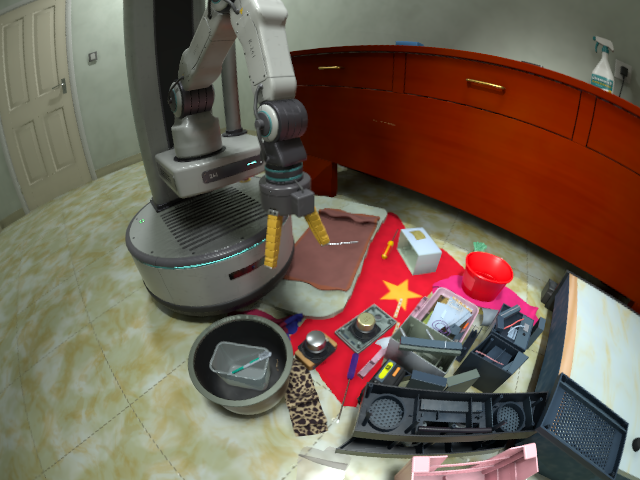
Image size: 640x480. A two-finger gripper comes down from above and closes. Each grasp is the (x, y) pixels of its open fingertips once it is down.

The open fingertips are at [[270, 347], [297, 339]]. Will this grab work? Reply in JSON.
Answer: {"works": true}

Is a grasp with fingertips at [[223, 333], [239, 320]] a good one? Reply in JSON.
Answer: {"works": false, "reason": "finger_hits_object"}

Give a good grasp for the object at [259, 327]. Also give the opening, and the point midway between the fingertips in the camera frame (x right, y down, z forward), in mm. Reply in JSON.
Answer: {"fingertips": [[266, 352], [292, 340]], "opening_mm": 66, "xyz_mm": [-92, 240, 568]}

